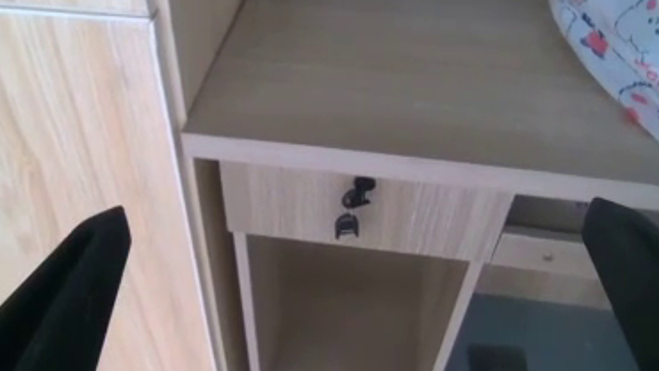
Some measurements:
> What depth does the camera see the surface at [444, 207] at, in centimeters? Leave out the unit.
57.2
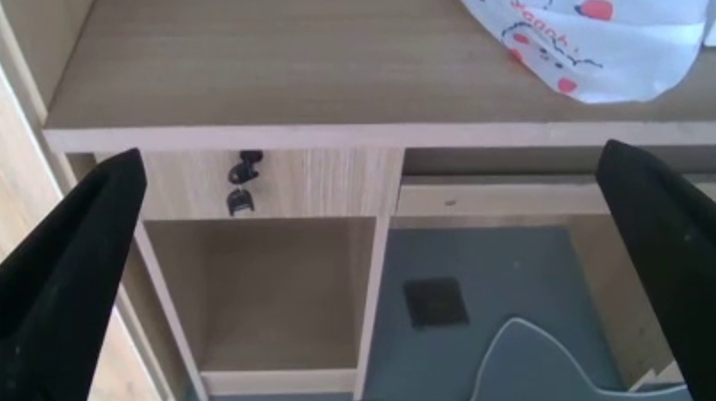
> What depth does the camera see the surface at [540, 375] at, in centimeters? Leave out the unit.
105.2
